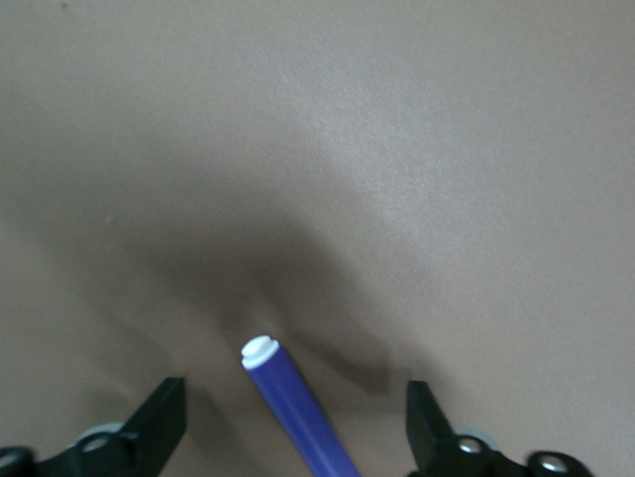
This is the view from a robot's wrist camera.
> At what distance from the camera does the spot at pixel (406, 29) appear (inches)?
5.2 inches
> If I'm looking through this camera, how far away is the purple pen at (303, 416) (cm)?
14.1 centimeters
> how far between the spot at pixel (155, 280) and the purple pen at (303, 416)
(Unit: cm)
7.3 centimeters
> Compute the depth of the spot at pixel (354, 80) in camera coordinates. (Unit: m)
0.134 meters
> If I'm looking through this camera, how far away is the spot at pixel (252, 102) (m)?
0.134 meters
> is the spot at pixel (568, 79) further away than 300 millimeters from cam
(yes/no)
No
